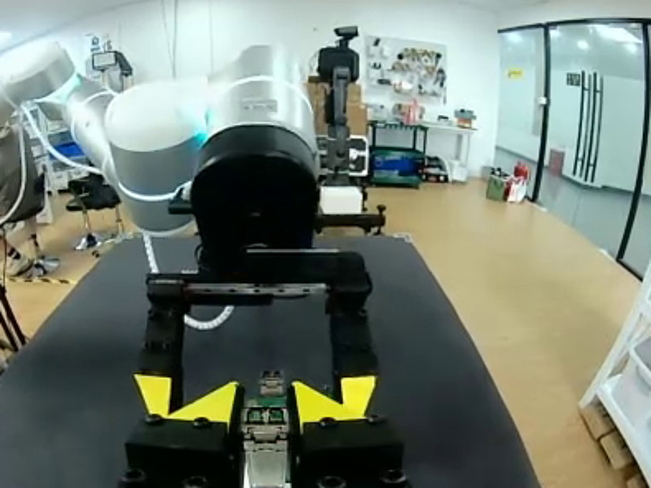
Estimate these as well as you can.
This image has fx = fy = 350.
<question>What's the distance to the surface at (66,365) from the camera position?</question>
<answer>36.4cm</answer>
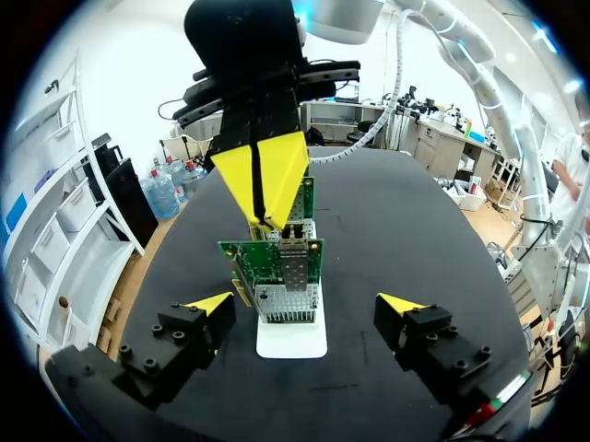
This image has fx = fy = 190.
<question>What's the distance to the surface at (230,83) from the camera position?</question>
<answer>10.5cm</answer>
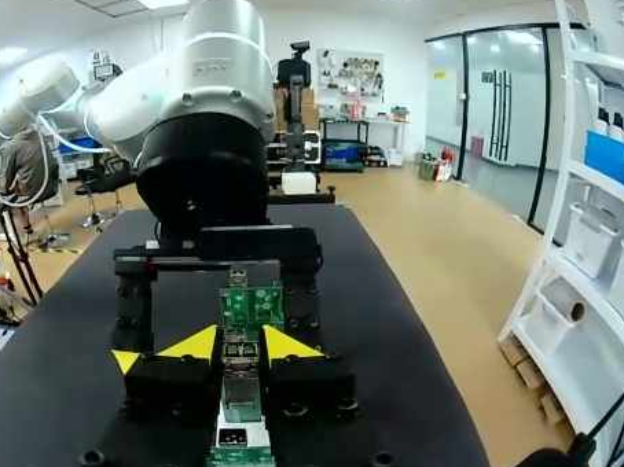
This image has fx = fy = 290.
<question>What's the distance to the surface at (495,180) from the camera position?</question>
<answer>339.2cm</answer>
